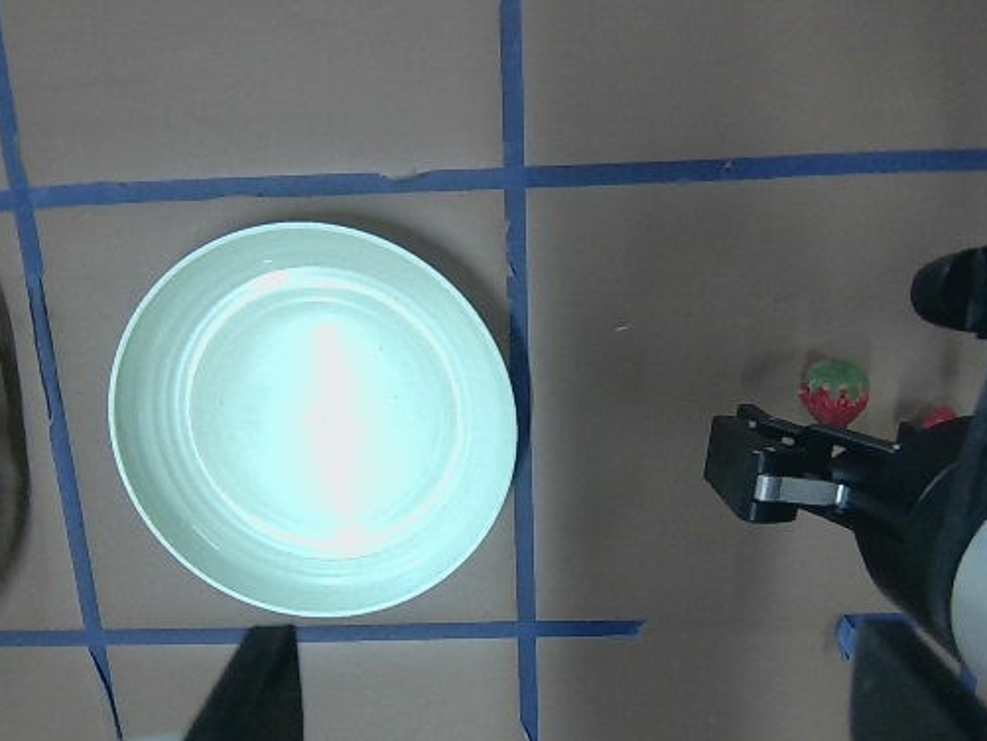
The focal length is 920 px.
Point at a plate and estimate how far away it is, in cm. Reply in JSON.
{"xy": [310, 404], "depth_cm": 46.3}
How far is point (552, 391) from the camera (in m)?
0.462
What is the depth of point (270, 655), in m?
0.130
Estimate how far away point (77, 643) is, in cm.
51.0
